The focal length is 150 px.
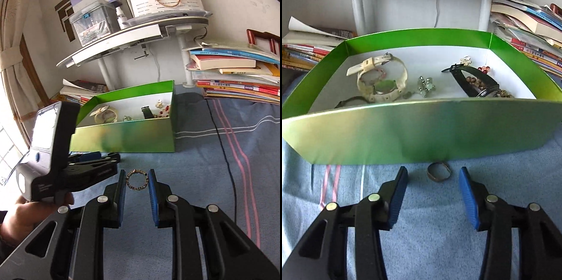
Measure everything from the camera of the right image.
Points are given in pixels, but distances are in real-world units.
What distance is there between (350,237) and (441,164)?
10.9 cm

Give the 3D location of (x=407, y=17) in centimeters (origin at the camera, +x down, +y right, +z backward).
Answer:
(-36.5, -5.3, -32.9)

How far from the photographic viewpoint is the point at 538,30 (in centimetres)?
14.5

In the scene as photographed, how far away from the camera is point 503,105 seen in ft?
0.256

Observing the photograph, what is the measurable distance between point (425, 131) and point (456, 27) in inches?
17.70

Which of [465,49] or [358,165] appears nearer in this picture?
[358,165]

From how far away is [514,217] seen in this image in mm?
61

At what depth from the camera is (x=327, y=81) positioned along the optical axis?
0.548 ft

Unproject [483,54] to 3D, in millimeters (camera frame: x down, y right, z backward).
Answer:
(-158, 112, -222)

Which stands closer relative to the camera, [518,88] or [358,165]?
[358,165]

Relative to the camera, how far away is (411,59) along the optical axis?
220 mm

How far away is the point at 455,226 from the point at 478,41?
11.09 inches

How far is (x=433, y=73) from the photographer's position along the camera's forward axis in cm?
21.3

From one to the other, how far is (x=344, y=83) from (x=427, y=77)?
131 mm

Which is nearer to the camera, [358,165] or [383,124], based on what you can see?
[383,124]

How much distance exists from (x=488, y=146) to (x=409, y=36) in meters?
0.217

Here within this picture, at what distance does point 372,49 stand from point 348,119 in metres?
0.206

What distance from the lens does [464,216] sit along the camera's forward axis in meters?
0.105

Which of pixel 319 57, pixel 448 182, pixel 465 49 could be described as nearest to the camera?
pixel 448 182

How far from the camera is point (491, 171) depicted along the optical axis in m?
0.127

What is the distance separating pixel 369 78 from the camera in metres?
0.201

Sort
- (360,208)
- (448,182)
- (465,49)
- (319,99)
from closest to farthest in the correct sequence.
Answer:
1. (360,208)
2. (448,182)
3. (319,99)
4. (465,49)

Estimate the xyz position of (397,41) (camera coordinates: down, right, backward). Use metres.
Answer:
(-0.169, -0.046, -0.211)
